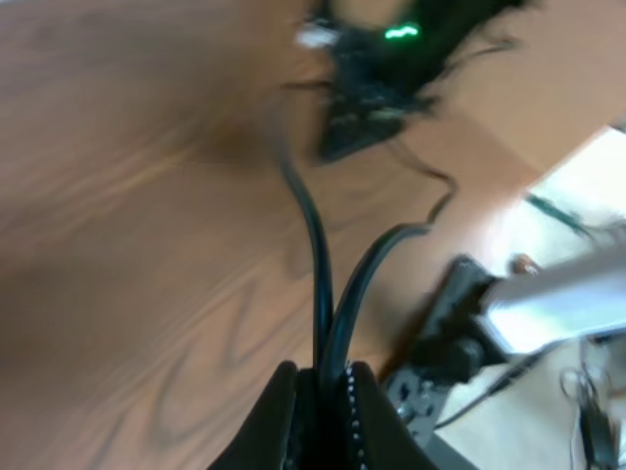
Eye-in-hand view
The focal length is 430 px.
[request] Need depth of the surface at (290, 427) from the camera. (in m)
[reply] About 0.071m
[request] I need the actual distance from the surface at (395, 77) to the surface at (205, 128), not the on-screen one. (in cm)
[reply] About 38.1cm
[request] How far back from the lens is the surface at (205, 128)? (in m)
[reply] About 0.616m
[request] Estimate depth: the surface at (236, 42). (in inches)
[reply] About 29.1in
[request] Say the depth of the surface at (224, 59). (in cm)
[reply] About 70.5cm
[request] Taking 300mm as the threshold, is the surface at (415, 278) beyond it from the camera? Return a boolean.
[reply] True
